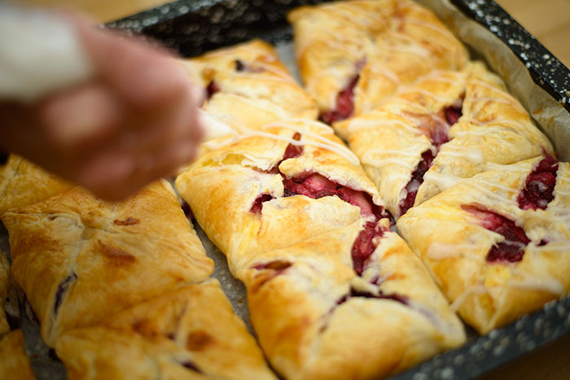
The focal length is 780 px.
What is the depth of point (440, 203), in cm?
40.1
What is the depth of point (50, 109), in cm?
27.1
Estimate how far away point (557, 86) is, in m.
0.42
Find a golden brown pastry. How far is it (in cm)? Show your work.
Pixel: (440, 134)
Edge pixels: (359, 157), (525, 111)
Apparent size = √((525 - 359)² + (157 - 111)²) = 172 px
True size ≈ 9.5 cm
Depth = focal length × true size / apparent size = 780 × 9.5 / 172 = 43.1 cm
